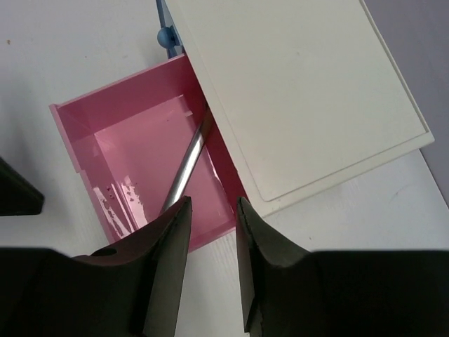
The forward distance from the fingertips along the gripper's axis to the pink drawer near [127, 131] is 13 cm.
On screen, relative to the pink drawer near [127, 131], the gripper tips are lower.
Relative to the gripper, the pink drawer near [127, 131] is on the left.
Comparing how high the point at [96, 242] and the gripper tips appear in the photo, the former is lower.
